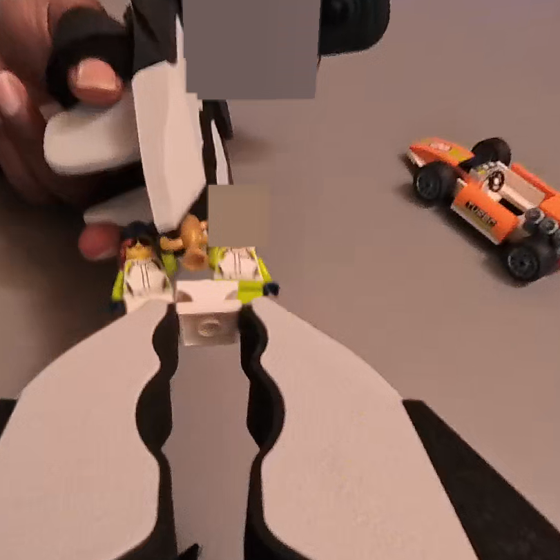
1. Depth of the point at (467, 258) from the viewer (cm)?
29.6 cm
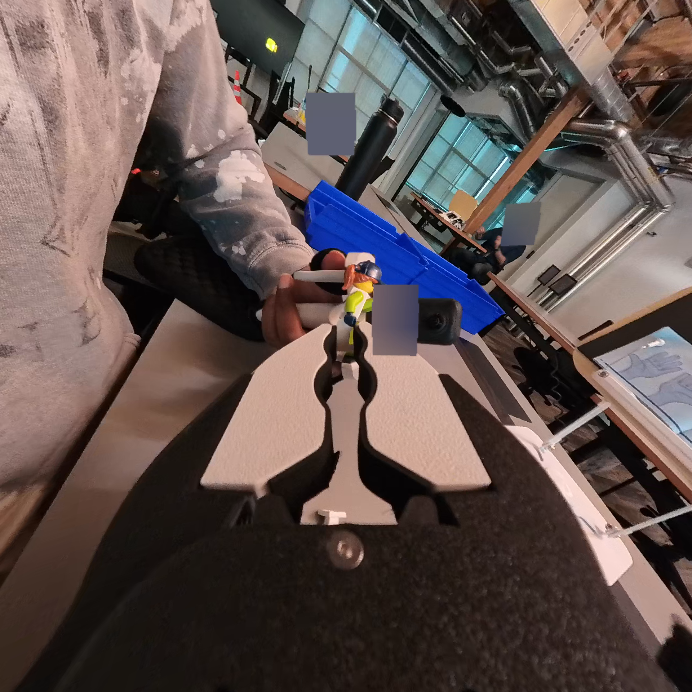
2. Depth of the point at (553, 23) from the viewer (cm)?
285.5 cm
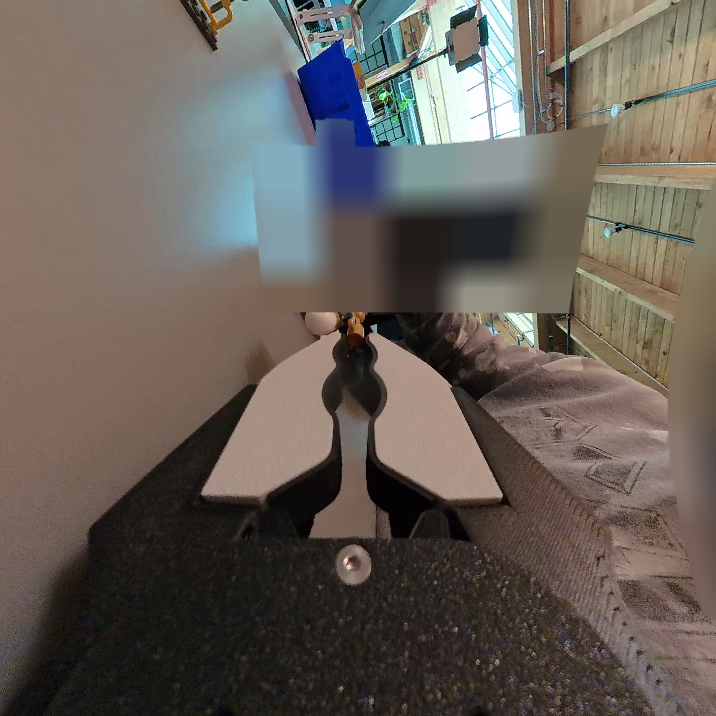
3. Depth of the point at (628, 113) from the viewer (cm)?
320.5 cm
